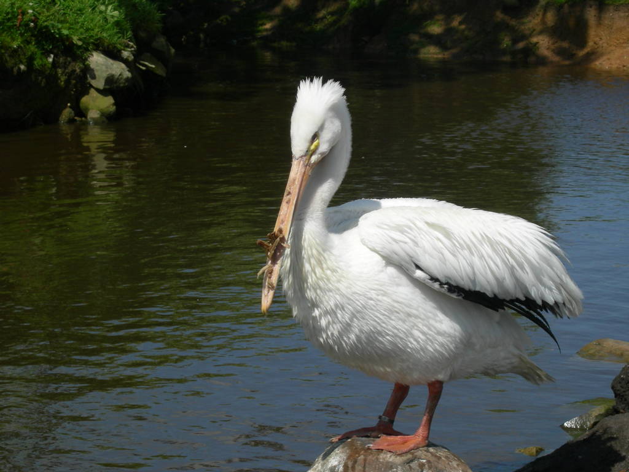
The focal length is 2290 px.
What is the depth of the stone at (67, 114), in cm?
1280.0
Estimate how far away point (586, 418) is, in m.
5.757
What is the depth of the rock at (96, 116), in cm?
1355.0
